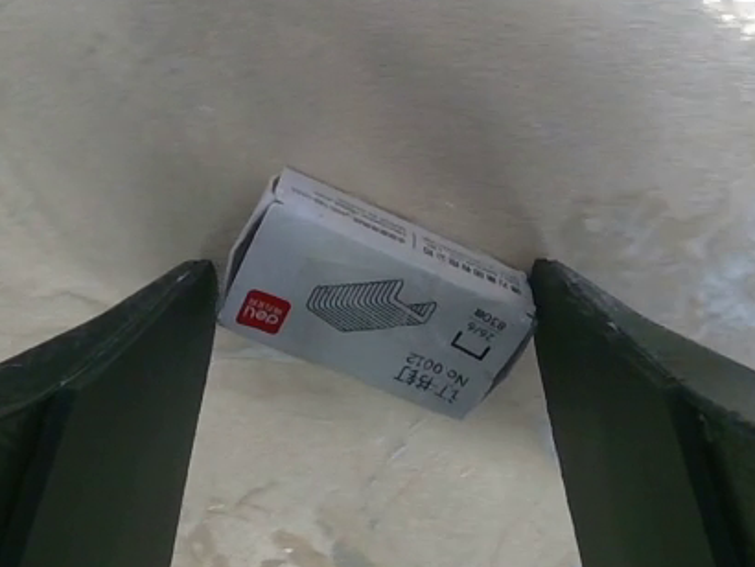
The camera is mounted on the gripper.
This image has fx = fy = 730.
Q: Quick one: is the little white staple box at (374, 317) under 13 mm wide? Yes or no?
A: No.
Q: What would the little white staple box at (374, 317) measure tip to tip? [millimetres]
A: About 58 mm.
